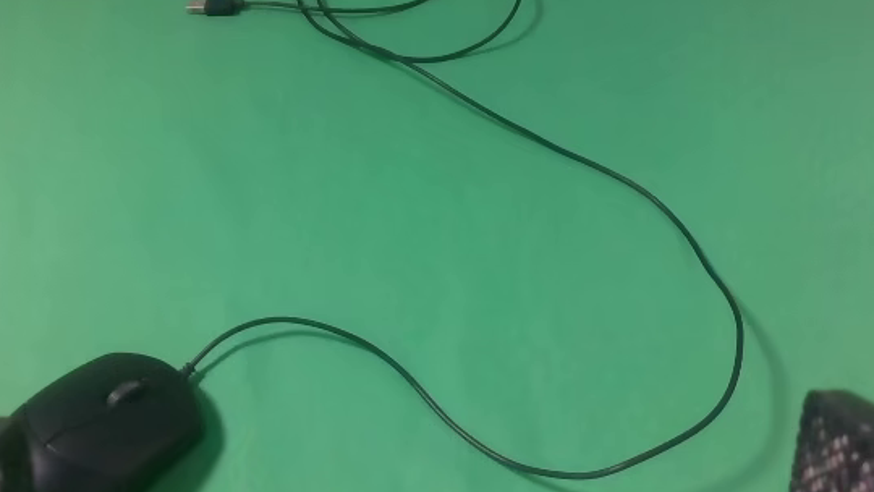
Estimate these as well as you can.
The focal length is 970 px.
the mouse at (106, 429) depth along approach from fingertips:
221 millimeters.
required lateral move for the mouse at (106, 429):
Left.
